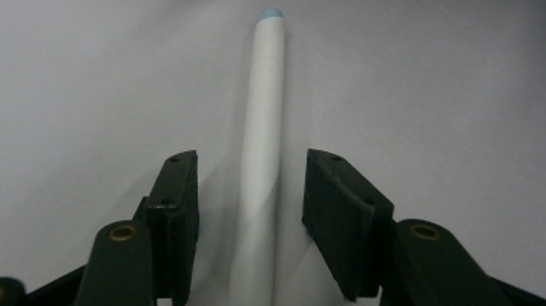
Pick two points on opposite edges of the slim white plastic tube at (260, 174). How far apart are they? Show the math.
Physical span ~ 1.3 cm
Edge pixels: (242, 173), (279, 175)
Span in the image = sqrt((279 - 242)**2 + (175 - 173)**2) = 37 px
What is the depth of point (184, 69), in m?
0.144
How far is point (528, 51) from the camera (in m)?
0.146
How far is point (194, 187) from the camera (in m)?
0.090
